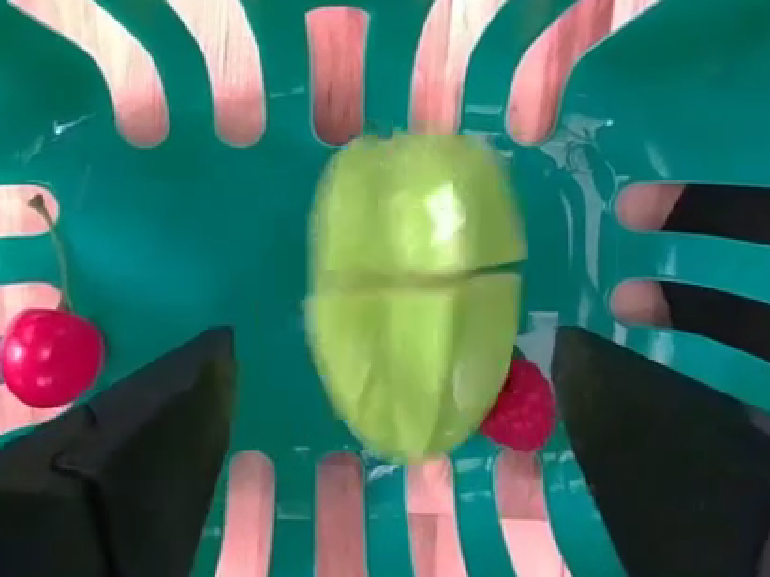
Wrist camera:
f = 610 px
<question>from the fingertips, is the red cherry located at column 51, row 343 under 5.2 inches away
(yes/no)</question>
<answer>Yes.</answer>
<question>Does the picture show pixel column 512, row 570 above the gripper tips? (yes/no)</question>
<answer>No.</answer>
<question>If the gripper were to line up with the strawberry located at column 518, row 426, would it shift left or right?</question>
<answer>Right.</answer>
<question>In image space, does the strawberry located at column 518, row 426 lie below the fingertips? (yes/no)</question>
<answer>Yes.</answer>
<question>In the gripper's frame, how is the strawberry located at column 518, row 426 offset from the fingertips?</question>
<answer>Right: 1.3 inches; down: 1.7 inches; forward: 1.5 inches.</answer>
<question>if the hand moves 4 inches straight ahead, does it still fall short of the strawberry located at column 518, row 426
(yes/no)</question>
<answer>No.</answer>
